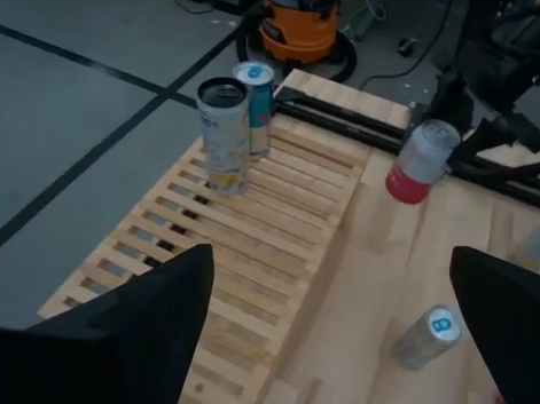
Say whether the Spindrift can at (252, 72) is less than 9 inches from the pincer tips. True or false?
False
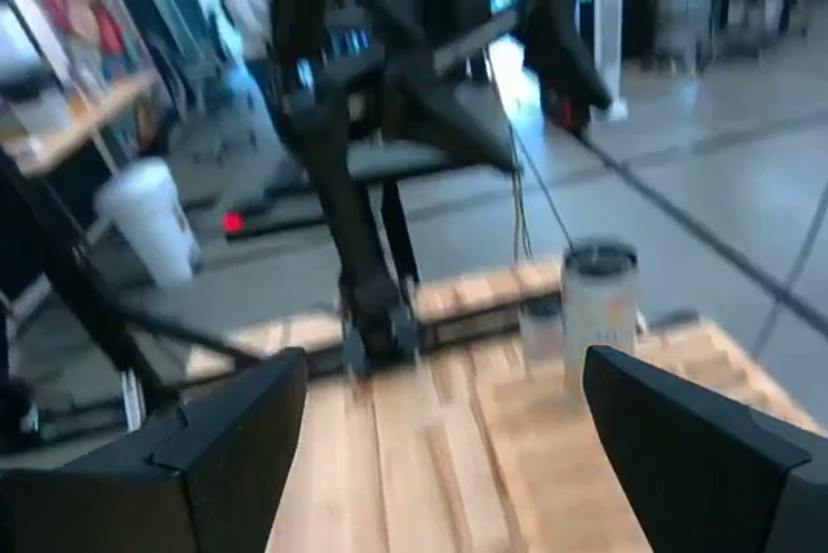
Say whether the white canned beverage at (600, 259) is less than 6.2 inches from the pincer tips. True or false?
False
